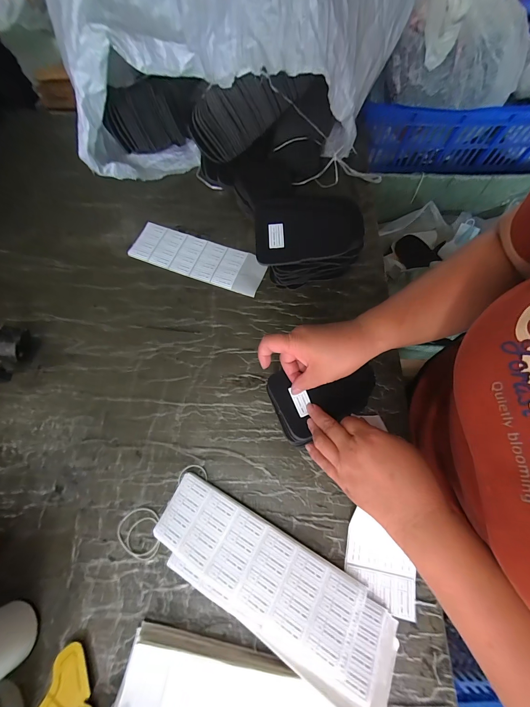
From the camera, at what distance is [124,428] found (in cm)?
41.8

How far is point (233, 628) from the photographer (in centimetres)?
33.6

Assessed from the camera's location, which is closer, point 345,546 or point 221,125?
point 345,546

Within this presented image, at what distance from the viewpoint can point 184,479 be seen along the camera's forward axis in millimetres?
388

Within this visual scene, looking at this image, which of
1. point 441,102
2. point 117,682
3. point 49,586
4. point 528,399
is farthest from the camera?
point 441,102

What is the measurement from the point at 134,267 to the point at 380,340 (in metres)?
0.44

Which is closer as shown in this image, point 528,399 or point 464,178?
point 528,399

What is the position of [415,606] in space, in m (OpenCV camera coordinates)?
(0.179, 0.302, 0.337)

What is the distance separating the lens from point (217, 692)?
0.30 m

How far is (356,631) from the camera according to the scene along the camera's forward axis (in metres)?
0.32

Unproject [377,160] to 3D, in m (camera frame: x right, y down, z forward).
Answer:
(0.304, -0.525, 0.766)

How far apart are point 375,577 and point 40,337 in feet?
1.97

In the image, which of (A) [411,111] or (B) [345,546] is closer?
(B) [345,546]

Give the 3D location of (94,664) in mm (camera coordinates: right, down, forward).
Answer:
(-194, 355, 322)

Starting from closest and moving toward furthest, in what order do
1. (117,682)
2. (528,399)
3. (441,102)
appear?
(528,399)
(117,682)
(441,102)

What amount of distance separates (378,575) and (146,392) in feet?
1.31

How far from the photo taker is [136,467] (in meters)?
0.40

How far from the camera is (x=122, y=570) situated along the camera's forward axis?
0.35 meters

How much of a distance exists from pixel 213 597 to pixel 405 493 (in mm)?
257

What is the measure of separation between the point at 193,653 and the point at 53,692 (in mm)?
157

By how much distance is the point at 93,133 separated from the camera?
18.00 inches

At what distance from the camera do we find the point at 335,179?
0.56 meters

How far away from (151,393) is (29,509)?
212mm
